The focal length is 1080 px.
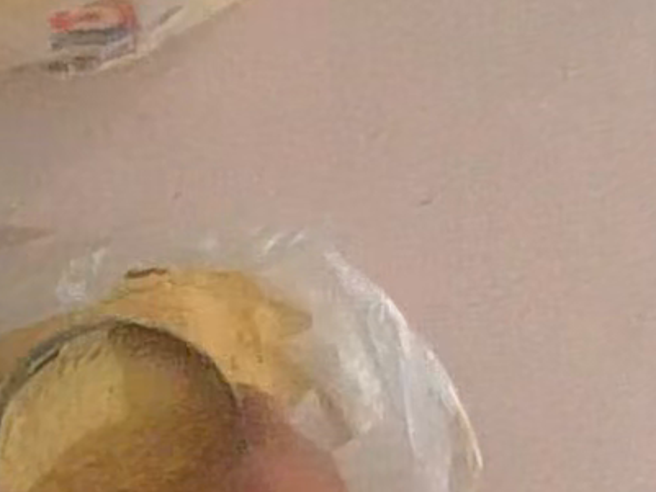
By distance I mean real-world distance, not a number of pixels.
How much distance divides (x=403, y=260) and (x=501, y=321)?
0.266 ft

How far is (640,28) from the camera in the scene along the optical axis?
2.537 feet

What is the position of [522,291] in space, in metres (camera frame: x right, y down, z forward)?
(0.135, 0.032, 0.752)

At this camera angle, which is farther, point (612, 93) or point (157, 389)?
point (612, 93)

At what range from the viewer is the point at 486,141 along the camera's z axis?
0.766 meters

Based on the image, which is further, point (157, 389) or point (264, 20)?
point (264, 20)

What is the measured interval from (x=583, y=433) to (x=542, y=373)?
4.9 cm

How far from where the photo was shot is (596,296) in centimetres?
74.5

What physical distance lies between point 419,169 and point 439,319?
10.8cm

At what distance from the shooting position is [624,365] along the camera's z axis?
0.740m

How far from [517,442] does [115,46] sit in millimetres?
374

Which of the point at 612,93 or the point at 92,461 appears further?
the point at 612,93

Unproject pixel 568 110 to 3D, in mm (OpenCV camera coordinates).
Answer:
(168, -95, 766)

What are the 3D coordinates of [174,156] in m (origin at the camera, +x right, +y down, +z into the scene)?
(-0.109, -0.063, 0.770)

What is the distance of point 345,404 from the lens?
0.722 m

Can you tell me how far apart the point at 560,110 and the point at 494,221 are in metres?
0.090

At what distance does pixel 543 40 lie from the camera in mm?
771

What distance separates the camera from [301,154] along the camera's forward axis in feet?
2.554

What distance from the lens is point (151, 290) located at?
71.3 cm

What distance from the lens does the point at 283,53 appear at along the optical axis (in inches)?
30.72

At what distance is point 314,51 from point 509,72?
0.454 feet
